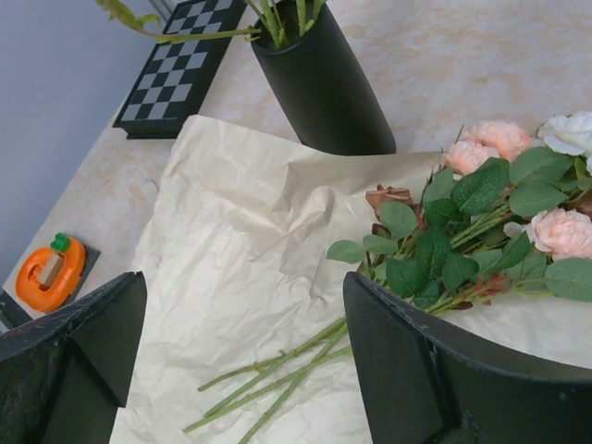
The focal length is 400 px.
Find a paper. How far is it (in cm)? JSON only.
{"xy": [261, 201], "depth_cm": 48.7}
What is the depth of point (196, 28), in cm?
75.3
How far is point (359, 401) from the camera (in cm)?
37.6
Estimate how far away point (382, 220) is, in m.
0.408
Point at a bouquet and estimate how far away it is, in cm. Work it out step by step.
Position in the image: (429, 253)
Endpoints: (481, 122), (493, 302)
Apparent size = sqrt((493 - 481)^2 + (302 - 122)^2) = 180 px
Real size ≈ 17.2 cm
Distance = focal length * real size / apparent size = 400 * 17.2 / 180 = 38.2 cm
